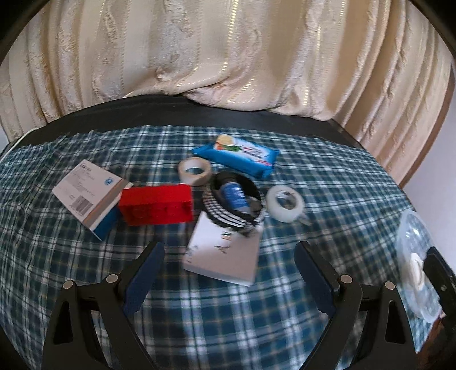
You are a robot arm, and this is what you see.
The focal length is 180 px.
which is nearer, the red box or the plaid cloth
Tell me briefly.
The plaid cloth sits closer.

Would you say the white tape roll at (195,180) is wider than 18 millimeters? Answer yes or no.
yes

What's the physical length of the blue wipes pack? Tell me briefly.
Best guess, 90 millimeters.

